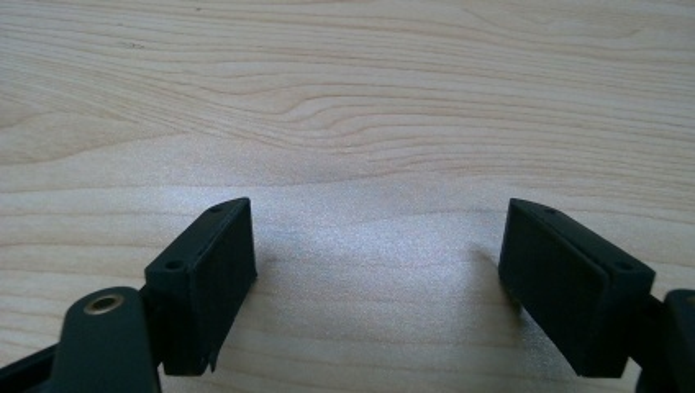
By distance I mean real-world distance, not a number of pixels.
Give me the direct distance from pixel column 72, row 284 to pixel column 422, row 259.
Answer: 4 inches
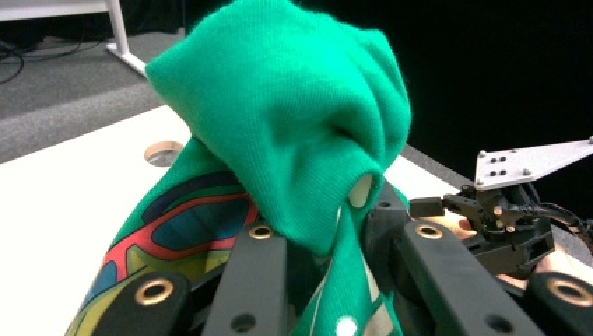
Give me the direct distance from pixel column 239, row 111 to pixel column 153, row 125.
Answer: 15 inches
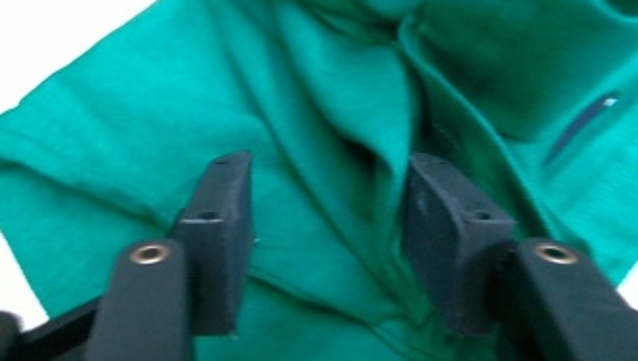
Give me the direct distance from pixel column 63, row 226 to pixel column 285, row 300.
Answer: 3 inches
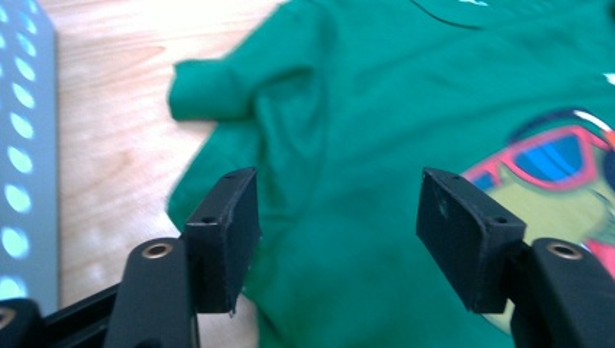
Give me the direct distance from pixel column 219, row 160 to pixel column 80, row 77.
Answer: 4 inches
